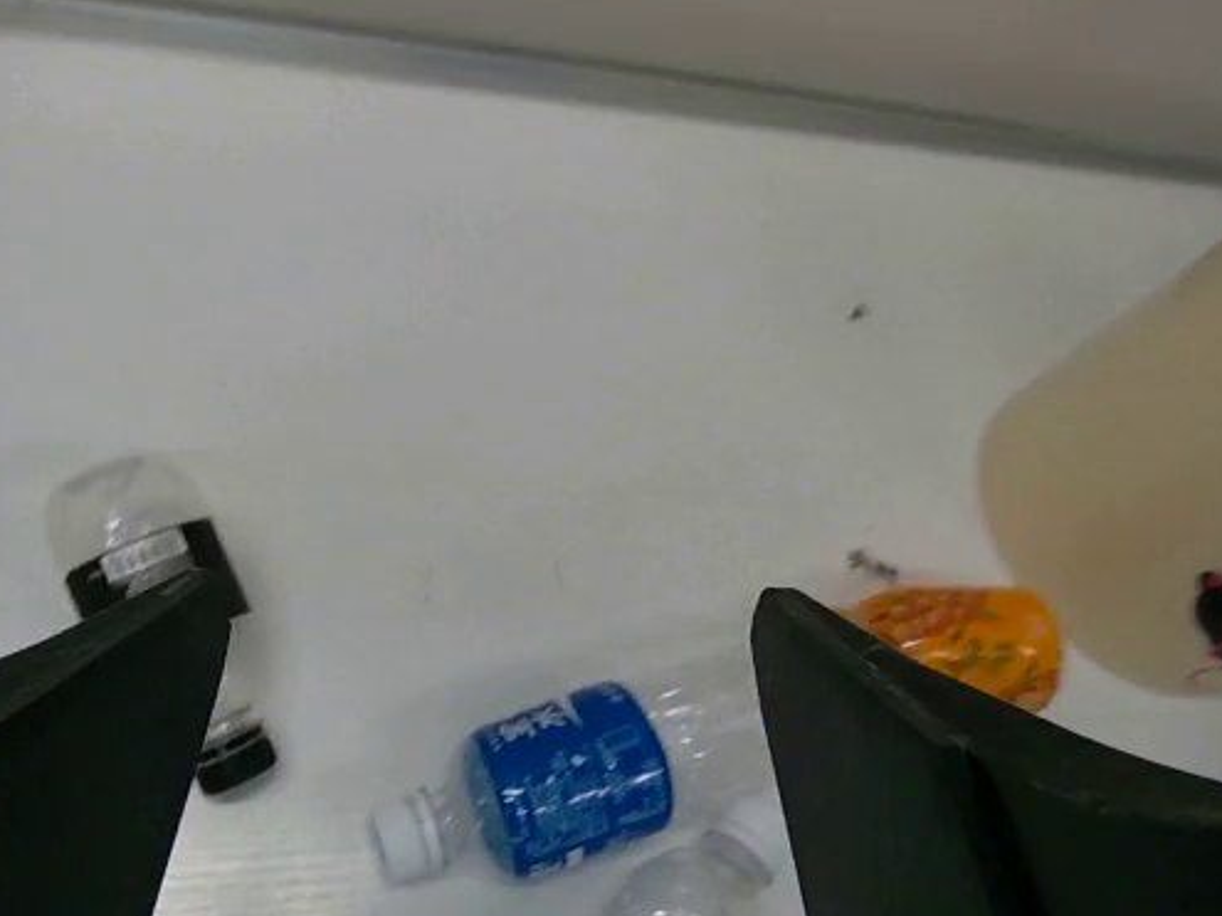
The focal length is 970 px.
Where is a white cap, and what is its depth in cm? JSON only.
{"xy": [406, 828], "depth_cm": 36.2}
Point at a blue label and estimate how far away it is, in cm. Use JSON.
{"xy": [569, 776], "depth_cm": 36.7}
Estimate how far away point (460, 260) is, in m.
0.533
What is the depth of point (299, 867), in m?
0.388
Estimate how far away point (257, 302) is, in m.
0.493
